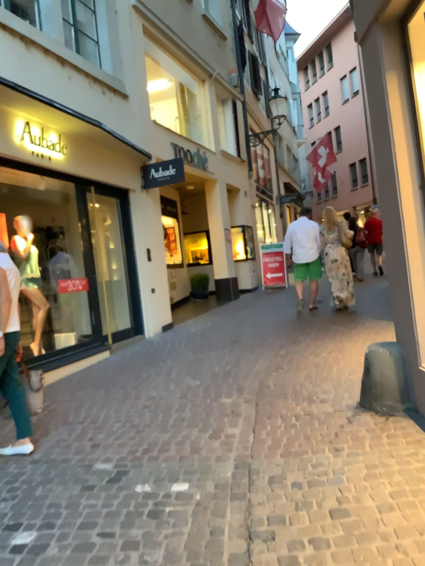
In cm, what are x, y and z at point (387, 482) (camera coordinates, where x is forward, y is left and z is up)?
(247, -91, -107)

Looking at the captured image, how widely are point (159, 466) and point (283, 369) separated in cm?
217

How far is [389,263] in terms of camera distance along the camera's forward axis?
11.1 ft

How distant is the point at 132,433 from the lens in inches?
139

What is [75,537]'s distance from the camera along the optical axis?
7.43 feet

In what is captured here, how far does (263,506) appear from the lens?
2.40 m

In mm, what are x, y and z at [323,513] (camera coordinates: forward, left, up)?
(2273, -533, -1129)

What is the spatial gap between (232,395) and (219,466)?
1.32 metres

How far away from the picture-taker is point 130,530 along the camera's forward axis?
2.29 metres

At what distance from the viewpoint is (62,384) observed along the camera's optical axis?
499 centimetres

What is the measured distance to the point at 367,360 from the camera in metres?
3.47

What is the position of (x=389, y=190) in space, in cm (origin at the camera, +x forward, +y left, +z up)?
(320, -120, 58)

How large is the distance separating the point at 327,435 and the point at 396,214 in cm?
155

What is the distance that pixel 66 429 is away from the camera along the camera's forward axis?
12.2ft

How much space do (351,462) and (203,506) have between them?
0.89 metres

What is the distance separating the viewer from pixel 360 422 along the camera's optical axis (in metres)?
3.25
